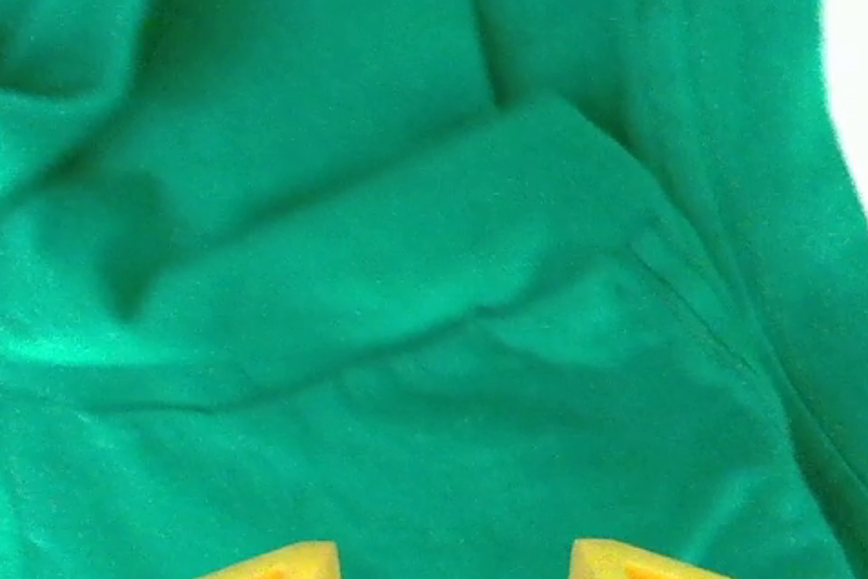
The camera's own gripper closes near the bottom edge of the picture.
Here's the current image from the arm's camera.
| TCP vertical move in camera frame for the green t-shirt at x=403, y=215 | up |
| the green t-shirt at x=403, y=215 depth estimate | 5 inches |
